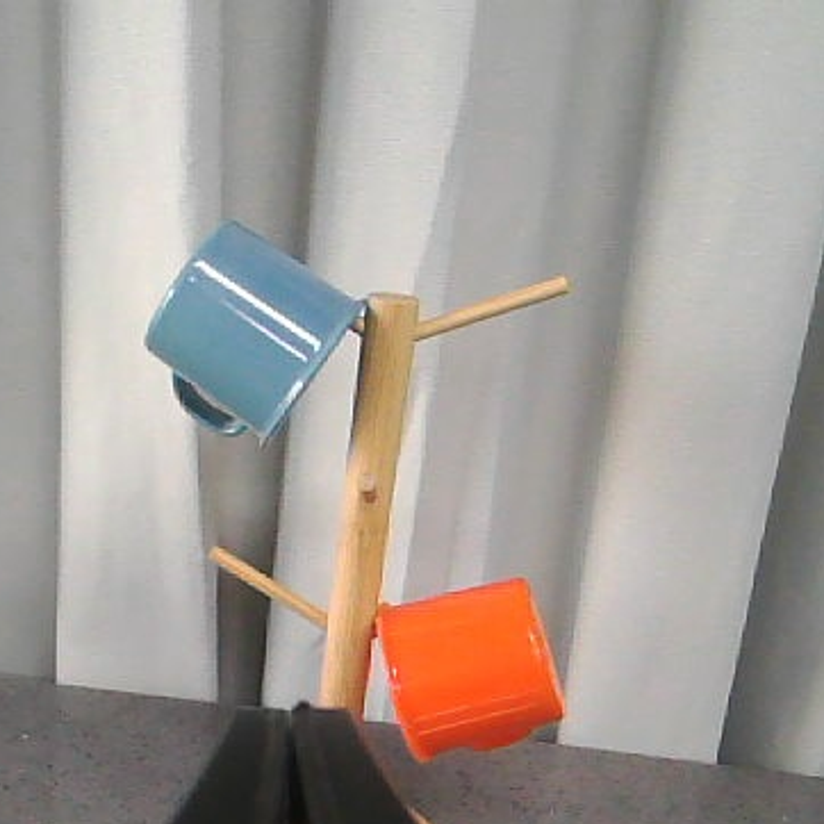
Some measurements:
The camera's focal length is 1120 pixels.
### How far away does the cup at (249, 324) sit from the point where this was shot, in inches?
About 17.5 in

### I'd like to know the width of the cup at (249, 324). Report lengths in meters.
About 0.069 m

